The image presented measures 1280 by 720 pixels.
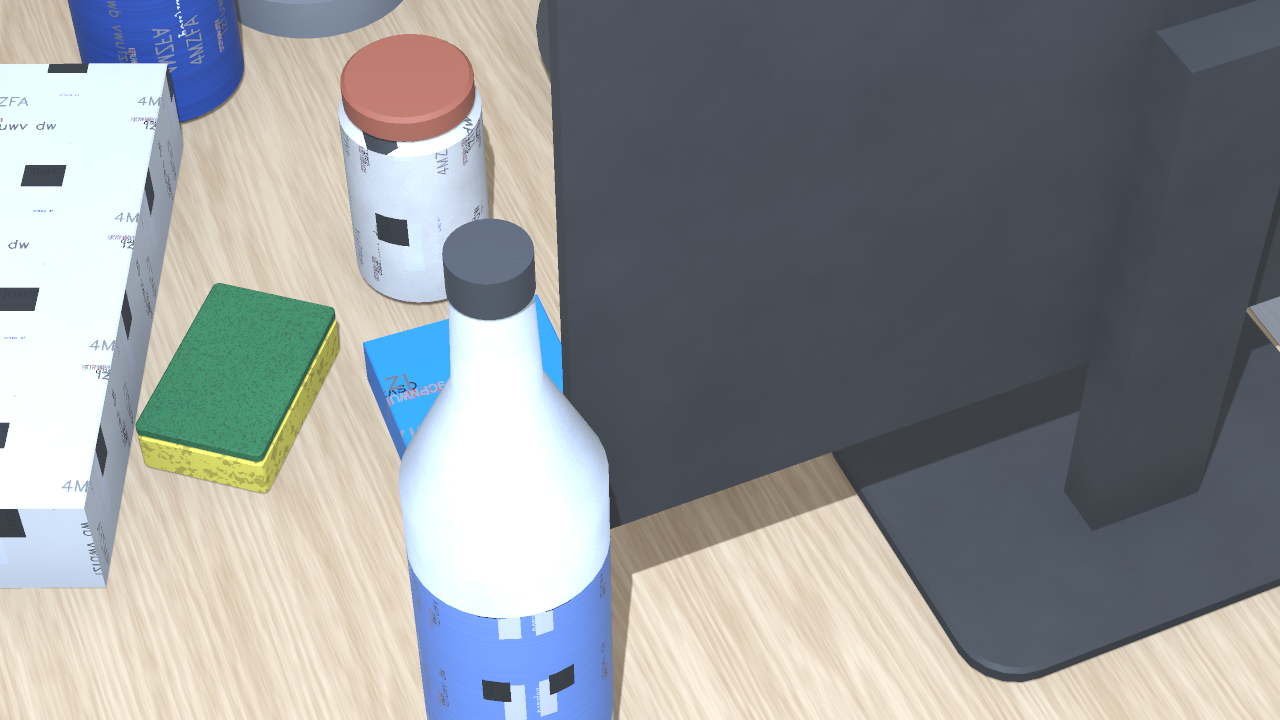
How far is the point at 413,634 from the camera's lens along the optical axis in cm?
106.5

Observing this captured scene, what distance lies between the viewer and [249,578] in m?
1.086

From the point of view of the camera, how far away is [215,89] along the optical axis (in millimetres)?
1274

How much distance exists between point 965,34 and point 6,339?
47.8cm

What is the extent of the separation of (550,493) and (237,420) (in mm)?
295

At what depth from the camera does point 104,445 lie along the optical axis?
1.080m

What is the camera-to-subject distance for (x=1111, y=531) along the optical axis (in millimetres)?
1089

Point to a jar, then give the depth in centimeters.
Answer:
[411, 159], 111.8 centimeters

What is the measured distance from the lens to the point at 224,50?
4.155 feet

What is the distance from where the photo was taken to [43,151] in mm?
1185

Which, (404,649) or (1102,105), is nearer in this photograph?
(1102,105)

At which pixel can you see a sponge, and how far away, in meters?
[239, 387], 1.122 meters

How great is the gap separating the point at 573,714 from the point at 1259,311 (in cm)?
79.0

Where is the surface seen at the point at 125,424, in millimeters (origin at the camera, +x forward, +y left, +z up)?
(1124, 236, -30)

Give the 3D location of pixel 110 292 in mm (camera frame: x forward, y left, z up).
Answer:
(1122, 242, 31)

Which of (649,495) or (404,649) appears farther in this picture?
(404,649)

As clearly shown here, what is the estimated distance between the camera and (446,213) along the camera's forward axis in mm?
1149

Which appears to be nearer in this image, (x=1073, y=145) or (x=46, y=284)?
(x=1073, y=145)

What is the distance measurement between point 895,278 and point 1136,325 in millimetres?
112
